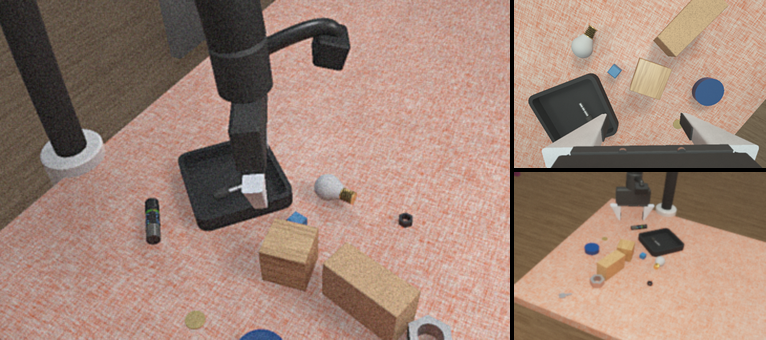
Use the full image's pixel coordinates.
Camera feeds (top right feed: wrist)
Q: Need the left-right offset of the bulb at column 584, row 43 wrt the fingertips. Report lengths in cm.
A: Left by 8.8 centimetres.
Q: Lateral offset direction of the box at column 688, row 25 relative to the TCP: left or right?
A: Right.
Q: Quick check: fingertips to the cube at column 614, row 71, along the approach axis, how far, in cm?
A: 11.7 centimetres.
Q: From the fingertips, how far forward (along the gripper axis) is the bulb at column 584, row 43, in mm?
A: 108 millimetres.
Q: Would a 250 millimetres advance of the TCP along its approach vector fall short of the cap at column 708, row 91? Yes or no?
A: No.
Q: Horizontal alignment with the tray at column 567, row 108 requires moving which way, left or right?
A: Left.
